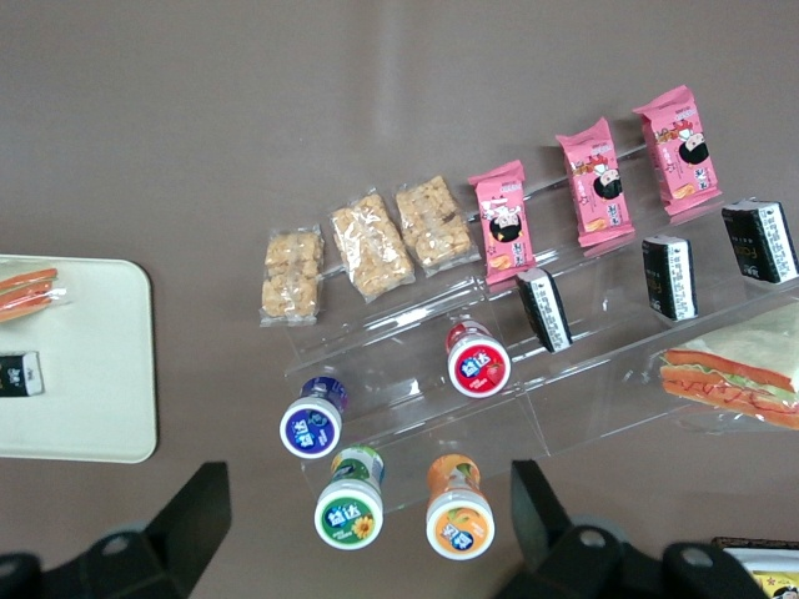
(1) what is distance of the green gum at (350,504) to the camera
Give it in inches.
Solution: approximately 15.1 in
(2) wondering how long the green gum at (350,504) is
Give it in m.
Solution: approximately 0.091 m
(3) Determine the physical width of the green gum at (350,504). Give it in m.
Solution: approximately 0.050 m
